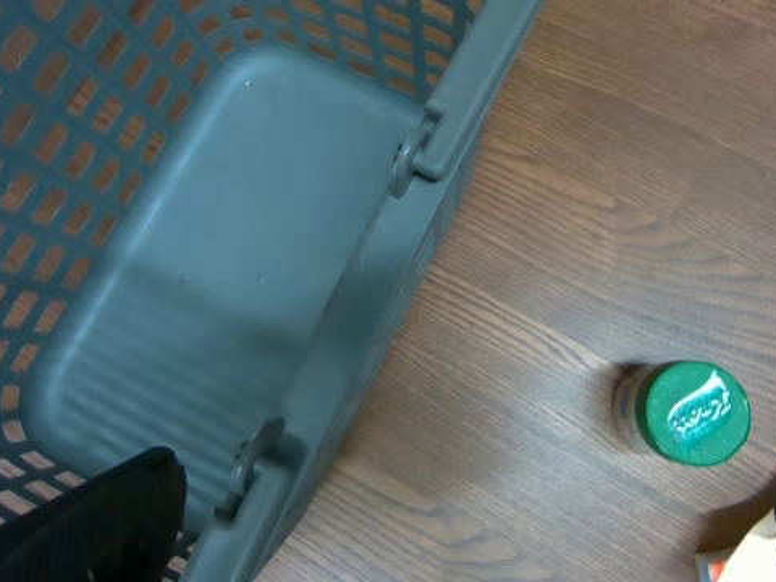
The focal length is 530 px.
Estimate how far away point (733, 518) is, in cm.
39.2
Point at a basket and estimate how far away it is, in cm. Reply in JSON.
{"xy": [212, 151], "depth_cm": 44.2}
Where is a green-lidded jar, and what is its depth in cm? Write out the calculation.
Position in the image: (679, 398)
Edges: (682, 361), (682, 463)
Span in pixels = 463 - 361 = 102 px
Real span ≈ 6.2 cm
Depth = focal length * real span / span in pixels = 530 * 6.2 / 102 = 32.2 cm
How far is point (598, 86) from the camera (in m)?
0.46
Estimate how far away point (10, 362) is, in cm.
36.9
